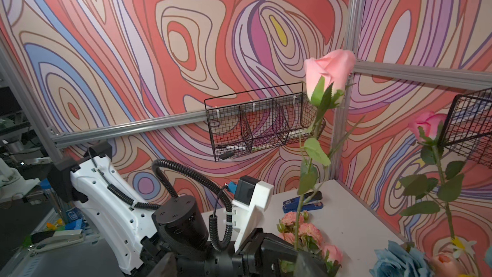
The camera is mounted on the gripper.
The horizontal offset in the image from the tool tip to the green stem at (434, 147) is 354 mm right.
The green stem at (434, 147) appears at a camera distance of 354 mm.
